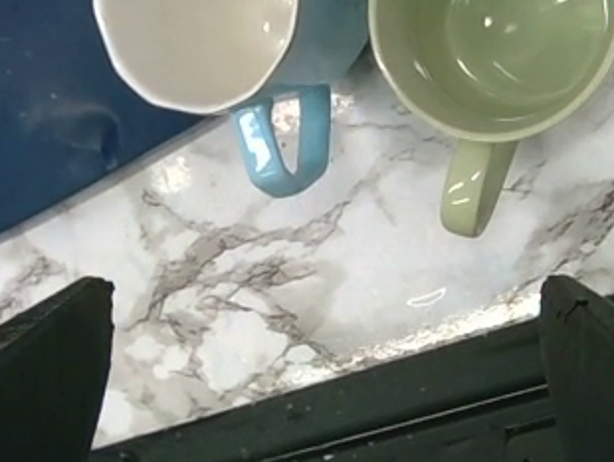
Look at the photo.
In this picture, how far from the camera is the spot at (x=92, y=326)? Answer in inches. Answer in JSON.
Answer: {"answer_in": 5.6}
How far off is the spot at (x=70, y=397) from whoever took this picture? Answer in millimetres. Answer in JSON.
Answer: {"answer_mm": 131}
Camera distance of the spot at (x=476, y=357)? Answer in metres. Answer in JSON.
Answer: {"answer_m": 0.375}
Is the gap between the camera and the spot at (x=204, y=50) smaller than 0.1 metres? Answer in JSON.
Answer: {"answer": false}
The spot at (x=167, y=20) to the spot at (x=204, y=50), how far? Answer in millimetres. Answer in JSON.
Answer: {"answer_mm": 18}
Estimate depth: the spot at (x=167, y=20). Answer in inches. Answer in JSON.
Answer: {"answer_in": 11.8}
